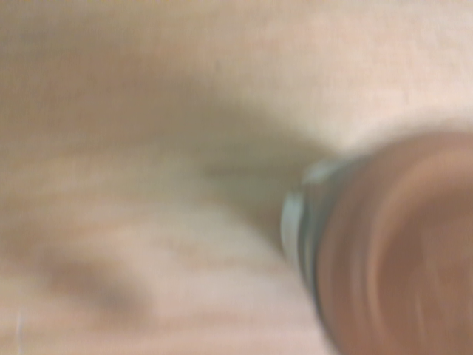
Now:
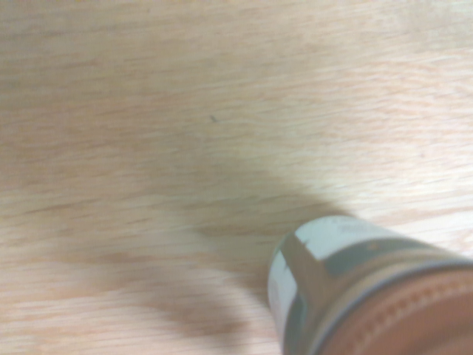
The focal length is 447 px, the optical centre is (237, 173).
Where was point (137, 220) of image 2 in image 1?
[148, 166]
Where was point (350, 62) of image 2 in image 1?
[342, 20]
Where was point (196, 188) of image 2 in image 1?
[202, 136]
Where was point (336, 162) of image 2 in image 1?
[330, 111]
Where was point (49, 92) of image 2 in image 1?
[69, 49]
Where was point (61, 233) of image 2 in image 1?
[79, 177]
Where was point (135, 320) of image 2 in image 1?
[147, 257]
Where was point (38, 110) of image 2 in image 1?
[59, 65]
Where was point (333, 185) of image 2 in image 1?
[328, 133]
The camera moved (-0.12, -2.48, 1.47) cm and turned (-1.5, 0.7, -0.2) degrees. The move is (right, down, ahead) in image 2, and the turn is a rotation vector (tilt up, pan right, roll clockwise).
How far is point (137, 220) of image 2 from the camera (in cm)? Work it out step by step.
Same point in image 1: (148, 166)
Lens distortion: small
Without the rotation = (148, 166) rotated by (1.5, -0.7, 0.2) degrees = (142, 154)
Disparity in y = 154 − 220 = -66 px
Pixels from centre = 154 − 173 = -19 px
Depth = (focal length × move down − pixels from centre × move ahead) ÷ disparity = (447 × (-2.48) − (-19) × 1.47) ÷ (-66) = (-1108.56 − (-27.93)) ÷ (-66) = -1080.63 ÷ (-66) = 16.4 cm
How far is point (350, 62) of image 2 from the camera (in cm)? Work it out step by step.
Same point in image 1: (342, 20)
Lens distortion: small
Without the rotation = (342, 20) rotated by (1.5, -0.7, 0.2) degrees = (338, 8)
Disparity in y = 8 − 62 = -54 px
Pixels from centre = 8 − 173 = -165 px
Depth = (focal length × move down − pixels from centre × move ahead) ÷ disparity = (447 × (-2.48) − (-165) × 1.47) ÷ (-54) = (-1108.56 − (-242.55)) ÷ (-54) = -866.01 ÷ (-54) = 16.0 cm
